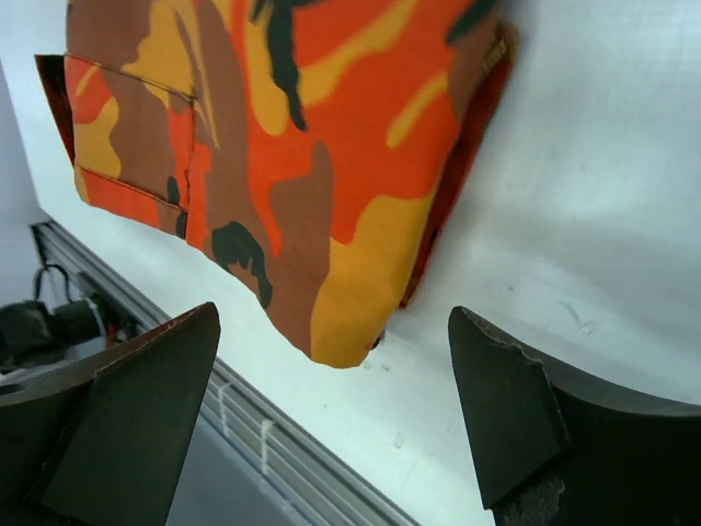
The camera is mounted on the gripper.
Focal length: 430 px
Guess how far pixel <386, 125> is from the lens.
(A) 0.235 m (B) 0.496 m (C) 0.161 m (D) 0.341 m
C
Roughly how far is pixel <380, 67> from pixel <153, 186> in the actual scene?
(A) 1.438 m (B) 0.754 m (C) 0.395 m (D) 0.207 m
D
Find the depth of pixel <253, 283>.
(A) 0.443 m (B) 0.250 m
B
Which one's nearer, pixel <153, 186> or pixel <599, 140>?
(A) pixel <153, 186> (B) pixel <599, 140>
B
How far is it from pixel <386, 125> over to pixel <503, 230>?
(A) 0.175 m (B) 0.044 m (C) 0.069 m (D) 0.110 m
C
What depth would a depth sensor at the camera report for pixel <380, 67>?
(A) 0.156 m (B) 0.234 m (C) 0.069 m (D) 0.104 m
A
Figure out whether pixel <100, 378> or pixel <503, 230> is nearer the camera.
(A) pixel <100, 378> (B) pixel <503, 230>
A
